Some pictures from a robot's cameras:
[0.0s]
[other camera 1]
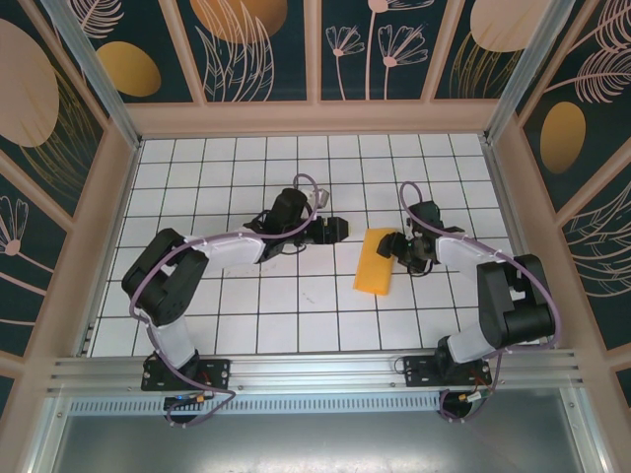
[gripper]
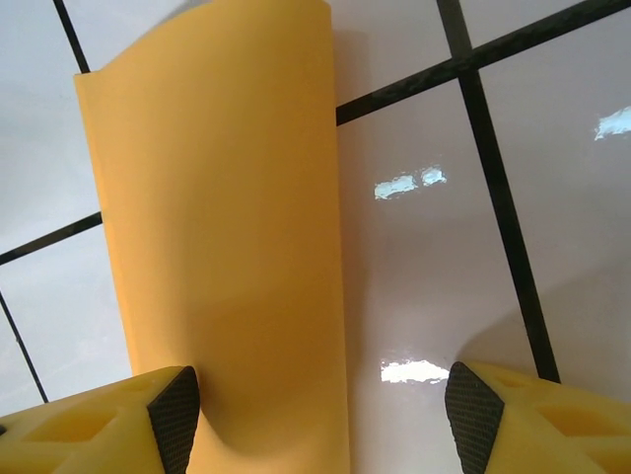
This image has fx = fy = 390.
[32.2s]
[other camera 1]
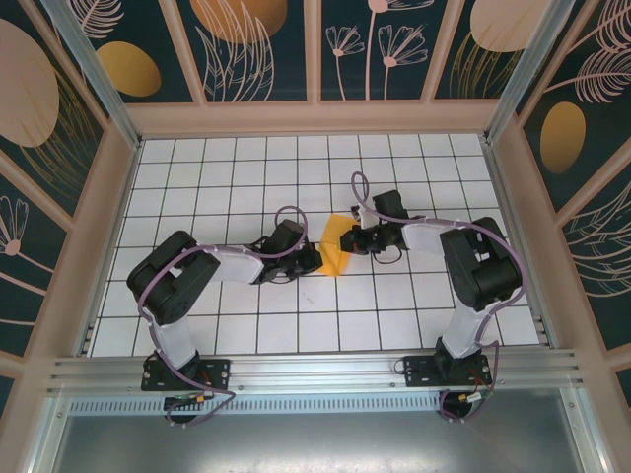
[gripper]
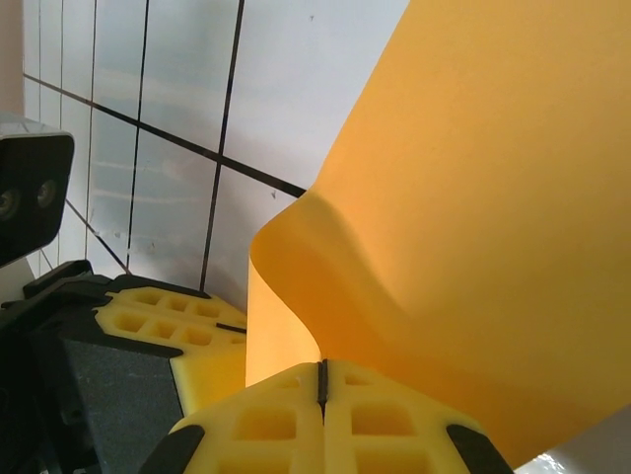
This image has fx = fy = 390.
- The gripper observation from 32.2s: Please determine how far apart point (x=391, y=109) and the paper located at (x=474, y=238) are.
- About 4 cm apart.
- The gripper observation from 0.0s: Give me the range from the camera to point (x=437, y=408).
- It's about 10 cm away.
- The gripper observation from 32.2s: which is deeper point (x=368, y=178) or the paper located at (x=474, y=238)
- Point (x=368, y=178), by depth.
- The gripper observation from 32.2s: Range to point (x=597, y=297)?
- Looks like 8 cm.
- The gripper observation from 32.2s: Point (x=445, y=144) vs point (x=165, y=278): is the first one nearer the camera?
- Yes.
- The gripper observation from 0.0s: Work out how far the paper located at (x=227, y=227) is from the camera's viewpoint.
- Roughly 9 cm from the viewpoint.
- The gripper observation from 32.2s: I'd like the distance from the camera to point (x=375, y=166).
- The depth is 11 cm.
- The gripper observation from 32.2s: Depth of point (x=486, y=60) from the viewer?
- It's 9 cm away.
